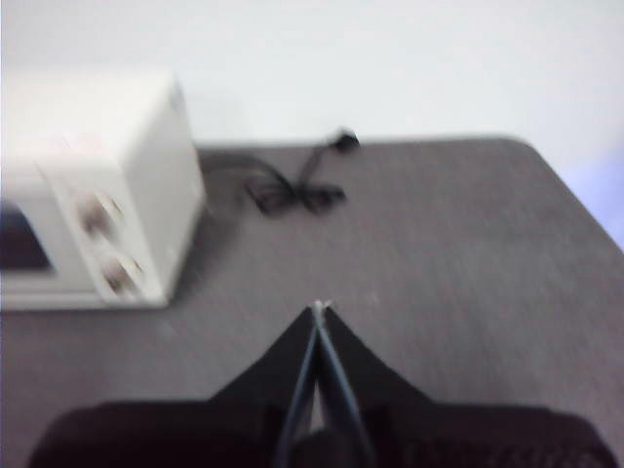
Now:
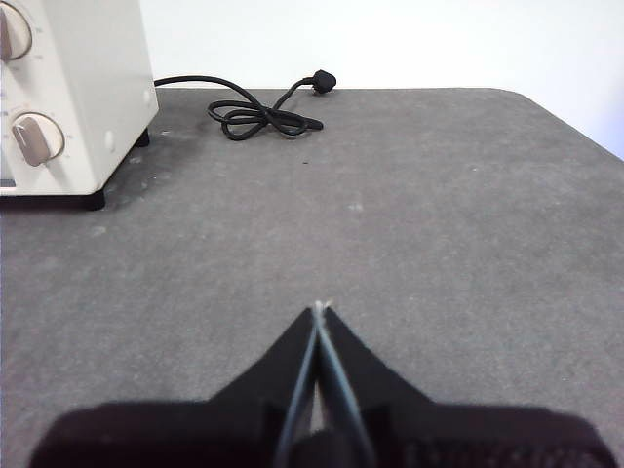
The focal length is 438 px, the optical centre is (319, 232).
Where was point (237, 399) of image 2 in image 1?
on the gripper
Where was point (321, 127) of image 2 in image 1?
[343, 197]
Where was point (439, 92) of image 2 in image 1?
[452, 143]
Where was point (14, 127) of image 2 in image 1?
[106, 272]
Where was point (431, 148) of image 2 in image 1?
[440, 225]
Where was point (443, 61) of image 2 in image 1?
[457, 117]
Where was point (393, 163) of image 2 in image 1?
[406, 244]
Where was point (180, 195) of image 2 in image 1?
[228, 288]
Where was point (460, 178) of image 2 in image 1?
[464, 265]
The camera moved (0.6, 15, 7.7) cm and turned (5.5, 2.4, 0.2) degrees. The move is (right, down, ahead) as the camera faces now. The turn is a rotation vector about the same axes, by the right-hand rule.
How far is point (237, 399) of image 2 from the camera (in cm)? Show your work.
Same point in image 1: it moves with the camera, so can't triangulate
Estimated depth ≈ 7.8 cm
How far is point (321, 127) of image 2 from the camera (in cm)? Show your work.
Same point in image 1: (343, 197)
Lens distortion: small
With the camera's turn undone = (343, 197) rotated by (-5.5, -2.4, -0.2) degrees = (325, 239)
Shift in y = 239 - 127 = 112 px
Pixels from centre = 239 - 232 = 7 px
Depth = (focal length * move down - pixels from centre * move ahead) / shift = (438 * 15 - 7 * 7.7) / 112 = (6570 - 53.9) / 112 = 6516.1 / 112 = 58.2 cm
